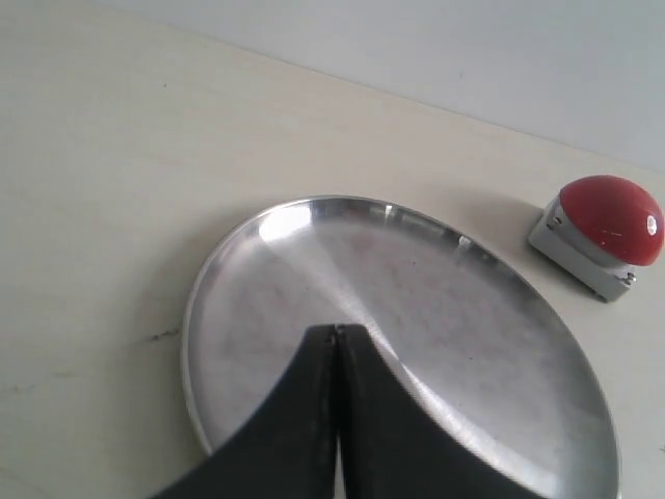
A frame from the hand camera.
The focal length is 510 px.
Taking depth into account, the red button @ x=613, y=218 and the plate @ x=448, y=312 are 15.2cm apart.
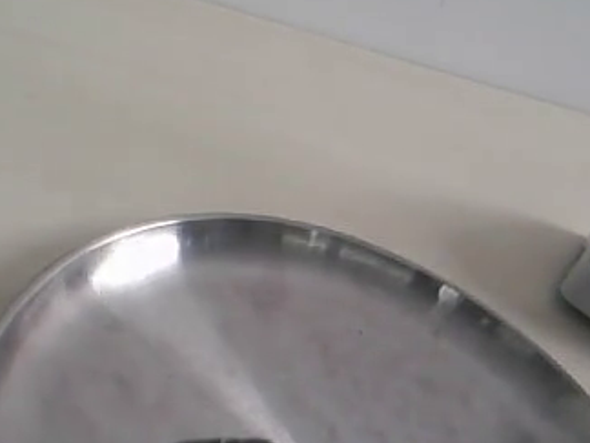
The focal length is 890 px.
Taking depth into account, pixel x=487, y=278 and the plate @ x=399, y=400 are 11.9cm apart.
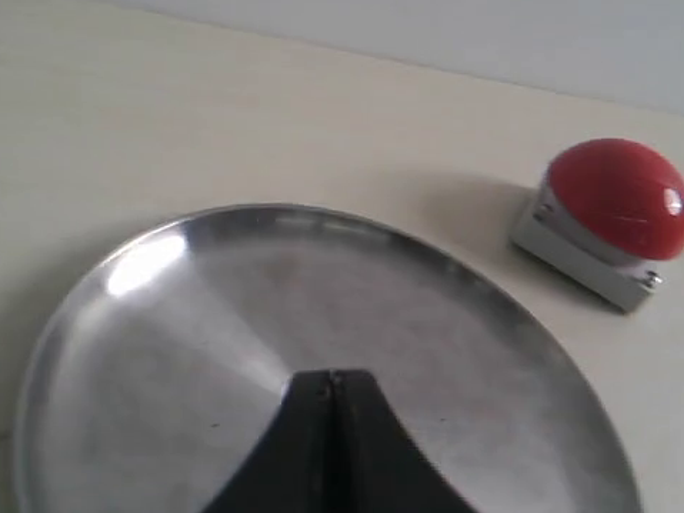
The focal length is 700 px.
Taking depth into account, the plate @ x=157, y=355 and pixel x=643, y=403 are 25.2cm apart.
